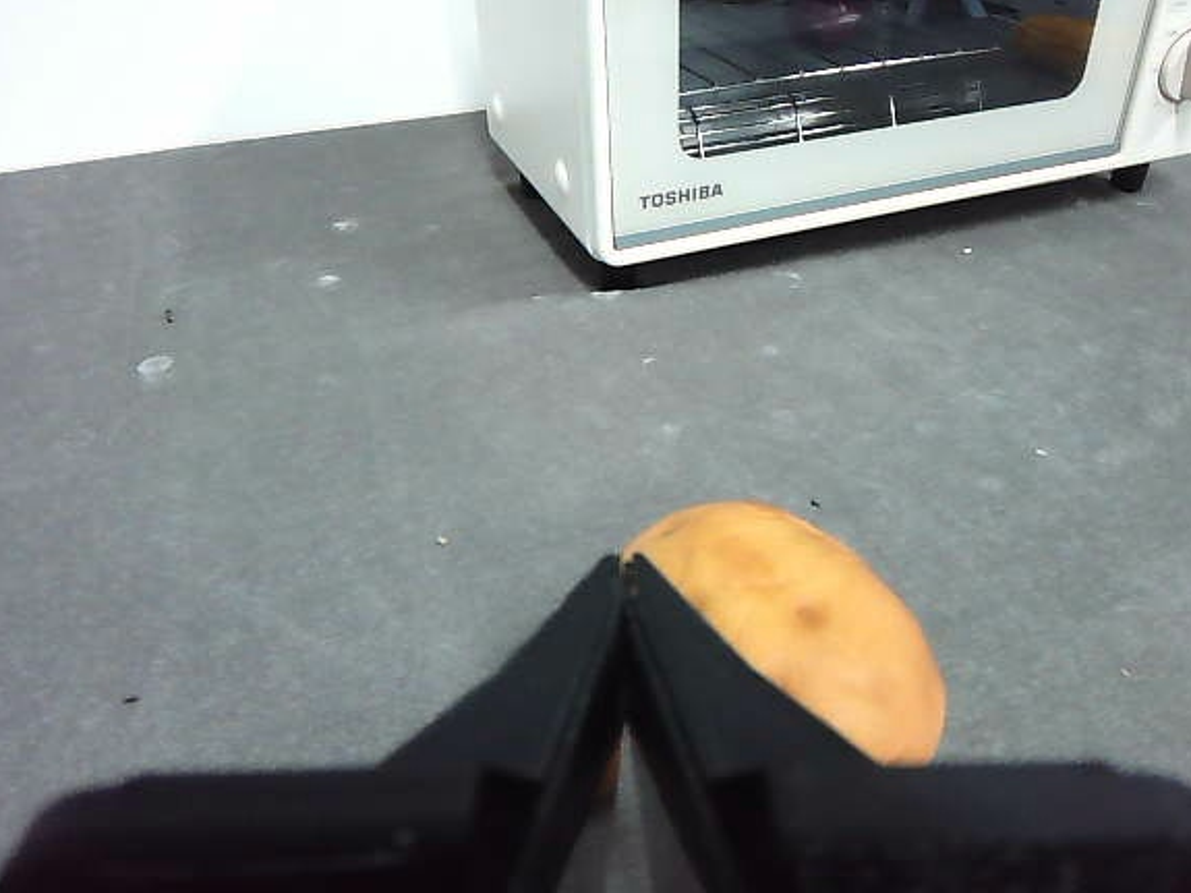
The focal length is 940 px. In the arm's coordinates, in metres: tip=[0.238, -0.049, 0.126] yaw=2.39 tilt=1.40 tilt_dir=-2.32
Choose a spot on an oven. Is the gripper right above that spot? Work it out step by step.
Oven: pixel (858, 67)
Where the gripper would land: below the picture
Offset right in the picture: about 0.110 m
Offset up in the picture: about 0.363 m
Picture right, in the arm's axes = (cos(yaw), sin(yaw)) = (cos(2.39), sin(2.39)) = (-0.731, 0.683)
Picture up, in the arm's axes = (-sin(yaw), cos(yaw)) = (-0.683, -0.731)
Move = offset right * picture right + offset up * picture up = 0.110 * (-0.731, 0.683) + 0.363 * (-0.683, -0.731) = (-0.328, -0.190) m
New position = tip + move = (0.238, -0.049) + (-0.328, -0.190) = (-0.090, -0.239) m
Length of the move = sqrt((-0.328)^2 + (-0.190)^2) = 0.379 m
Lined up (within 0.02 m)? 0.379 >= 0.02, so no
